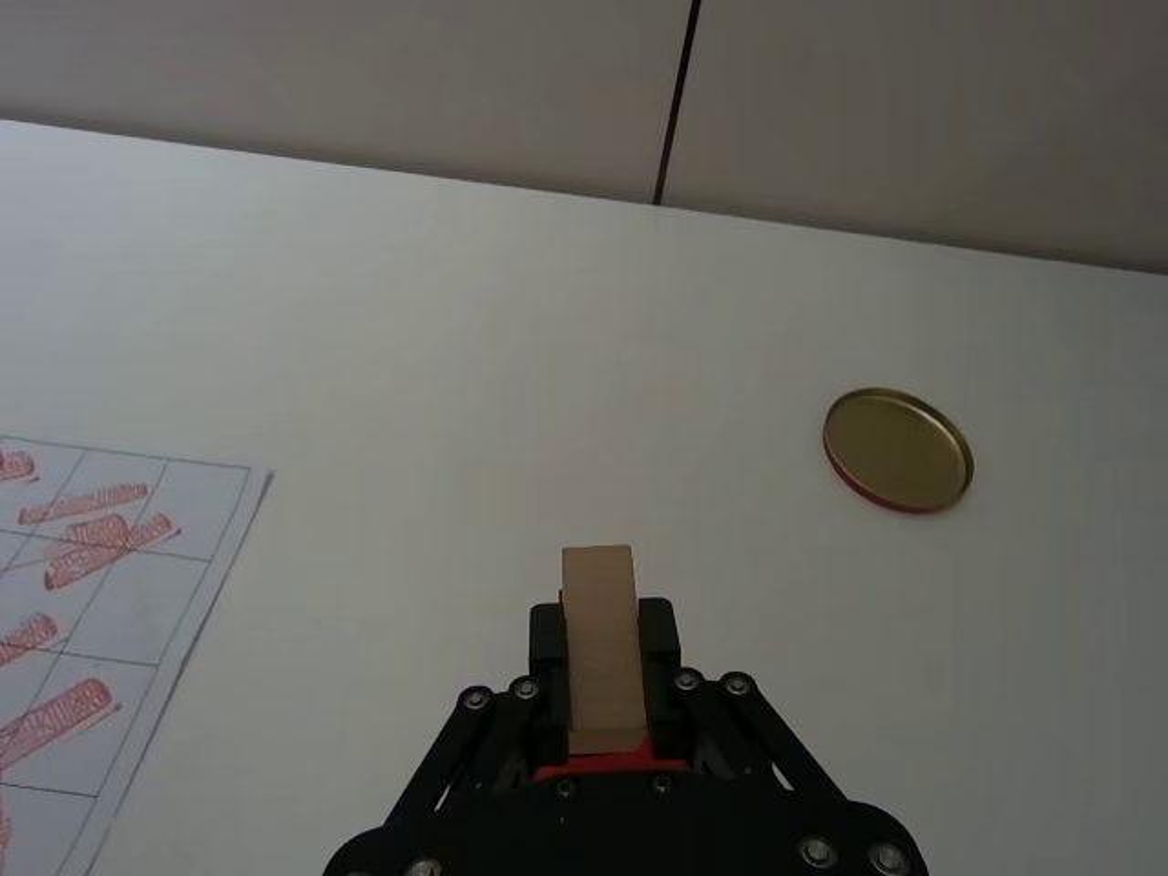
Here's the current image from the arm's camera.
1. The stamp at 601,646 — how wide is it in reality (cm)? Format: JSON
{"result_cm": 1.6}
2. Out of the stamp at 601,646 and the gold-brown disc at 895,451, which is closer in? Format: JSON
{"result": "stamp"}
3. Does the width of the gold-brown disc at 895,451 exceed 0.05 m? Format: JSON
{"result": true}
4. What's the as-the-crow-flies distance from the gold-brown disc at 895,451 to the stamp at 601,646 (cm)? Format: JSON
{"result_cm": 19.1}
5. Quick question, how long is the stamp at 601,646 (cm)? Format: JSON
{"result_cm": 4.6}
